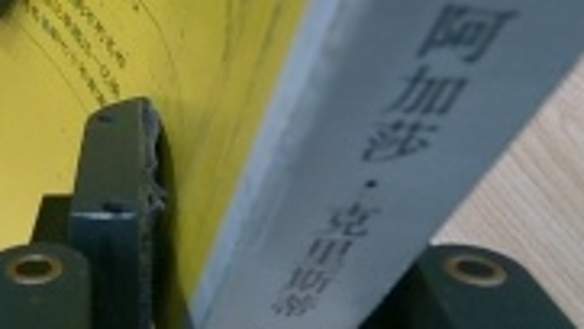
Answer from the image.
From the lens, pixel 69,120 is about 13.7 centimeters away.
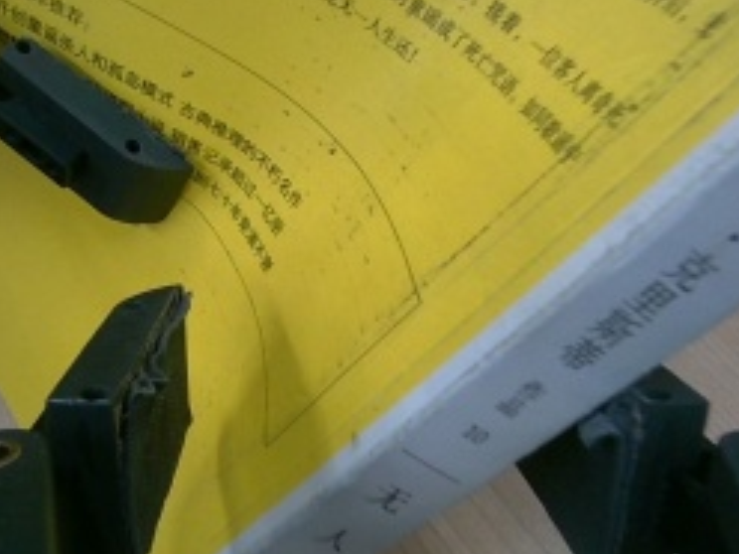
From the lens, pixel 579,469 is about 8.6 centimeters away.
